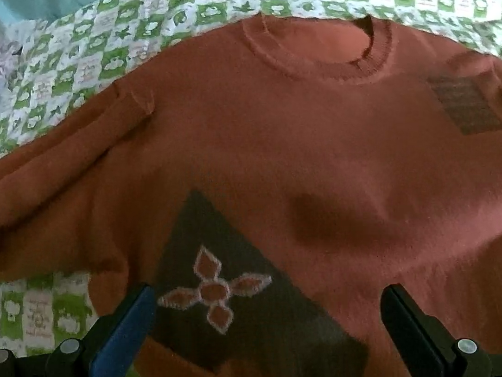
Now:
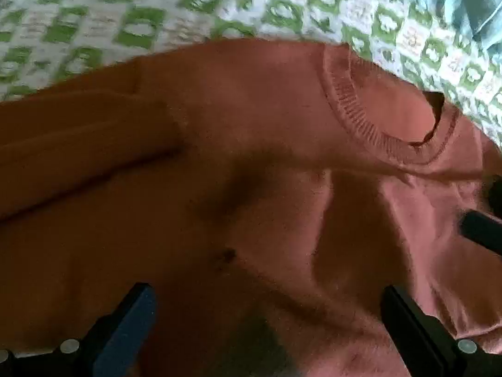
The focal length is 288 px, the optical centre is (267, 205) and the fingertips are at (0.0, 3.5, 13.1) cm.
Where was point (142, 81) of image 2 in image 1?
[121, 93]
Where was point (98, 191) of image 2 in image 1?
[100, 164]
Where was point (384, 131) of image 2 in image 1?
[315, 61]
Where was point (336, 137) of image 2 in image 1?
[272, 79]
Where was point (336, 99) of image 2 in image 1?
[263, 53]
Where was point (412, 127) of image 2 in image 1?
[343, 49]
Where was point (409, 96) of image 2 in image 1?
[330, 27]
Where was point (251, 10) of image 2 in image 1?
[185, 21]
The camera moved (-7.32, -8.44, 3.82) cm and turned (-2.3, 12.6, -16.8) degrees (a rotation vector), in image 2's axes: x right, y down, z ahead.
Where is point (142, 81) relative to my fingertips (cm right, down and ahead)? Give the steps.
Match in image 1: (121, 93)
Lens distortion: too large to triangulate
Depth by eye ≈ 17.5 cm
Right of the camera ≈ -8.9 cm
Down from the camera ≈ -8.7 cm
Offset = (right, down, depth) - fingertips = (-8.9, -8.7, 17.5) - (0.0, 3.5, 13.1) = (-8.9, -12.2, 4.4) cm
Is that point where the fingertips would close? no
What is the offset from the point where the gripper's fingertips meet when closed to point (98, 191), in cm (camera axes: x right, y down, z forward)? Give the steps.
Match in image 1: (100, 164)
Lens distortion: too large to triangulate
Depth by eye ≈ 14.3 cm
Right of the camera ≈ -9.6 cm
Down from the camera ≈ -0.8 cm
Offset = (right, down, depth) - fingertips = (-9.6, -0.8, 14.3) - (0.0, 3.5, 13.1) = (-9.6, -4.3, 1.2) cm
Is that point where the fingertips would close? no
